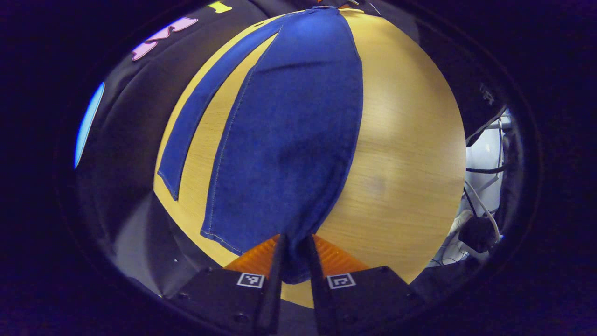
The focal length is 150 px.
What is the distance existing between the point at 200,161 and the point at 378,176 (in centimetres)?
26.4

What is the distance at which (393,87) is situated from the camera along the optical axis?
0.114m

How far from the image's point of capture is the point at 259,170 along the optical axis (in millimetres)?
161

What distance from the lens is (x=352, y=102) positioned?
0.430 feet

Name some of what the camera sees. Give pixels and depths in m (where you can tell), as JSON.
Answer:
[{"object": "black plug", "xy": [477, 231]}, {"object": "wooden table", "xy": [406, 163], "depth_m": 0.105}]

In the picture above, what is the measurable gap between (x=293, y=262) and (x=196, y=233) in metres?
0.205

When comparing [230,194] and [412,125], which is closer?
[412,125]

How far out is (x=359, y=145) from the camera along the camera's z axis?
0.125 meters

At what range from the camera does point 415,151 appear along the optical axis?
10.2 cm

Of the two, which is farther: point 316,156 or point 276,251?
point 316,156

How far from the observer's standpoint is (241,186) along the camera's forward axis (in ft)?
0.551

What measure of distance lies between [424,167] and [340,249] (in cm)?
10.7

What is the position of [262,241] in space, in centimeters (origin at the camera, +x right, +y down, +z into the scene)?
(-4.0, 8.9, 14.5)

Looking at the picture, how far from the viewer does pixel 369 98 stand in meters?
0.124

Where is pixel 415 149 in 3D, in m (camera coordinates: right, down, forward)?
(0.105, -0.021, 0.103)

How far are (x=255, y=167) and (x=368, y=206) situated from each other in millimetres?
125

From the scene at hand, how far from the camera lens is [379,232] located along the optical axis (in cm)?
10.6
